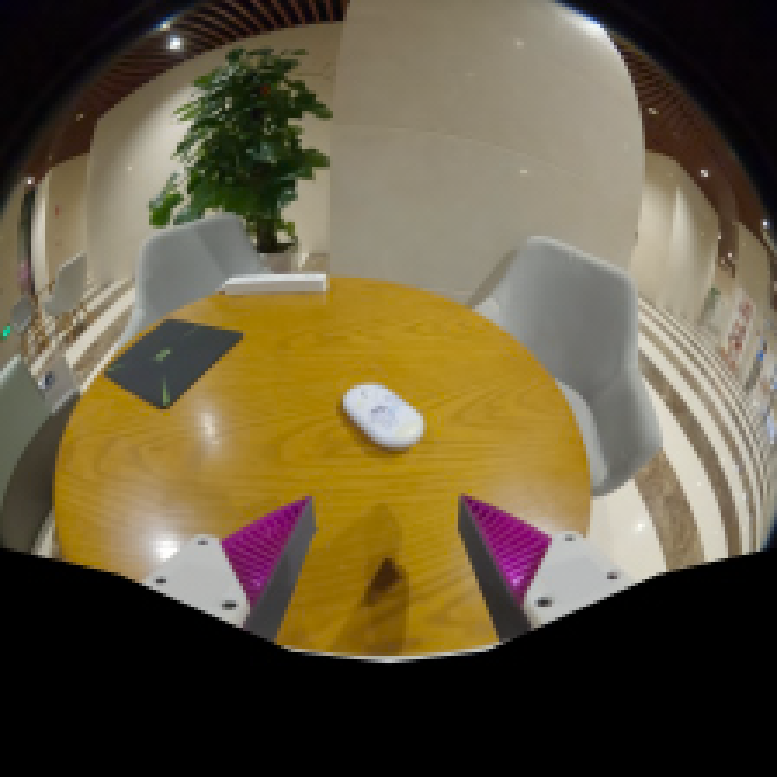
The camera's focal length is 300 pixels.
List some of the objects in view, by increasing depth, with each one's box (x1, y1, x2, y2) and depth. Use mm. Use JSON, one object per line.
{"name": "white computer mouse", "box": [343, 385, 423, 451], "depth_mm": 313}
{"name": "black mouse pad", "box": [104, 319, 243, 409], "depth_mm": 413}
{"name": "white rectangular box", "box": [222, 274, 326, 295], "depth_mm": 584}
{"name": "gray chair", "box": [475, 236, 663, 496], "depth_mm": 900}
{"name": "gray chair", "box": [118, 212, 267, 347], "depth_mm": 923}

